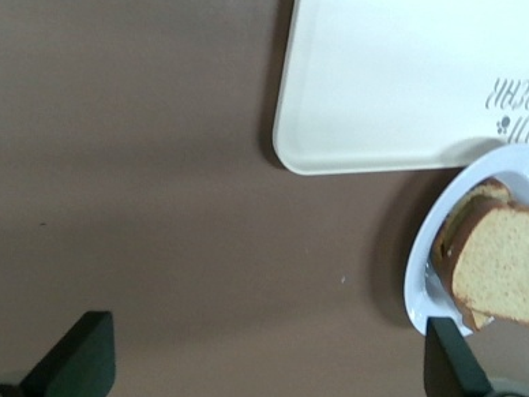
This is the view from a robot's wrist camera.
horizontal and vertical TCP correction for the plate located at (525,169) (cm; count right and up as positive) = [23, 1]
end effector to the plate located at (525,169) axial (cm) = 37
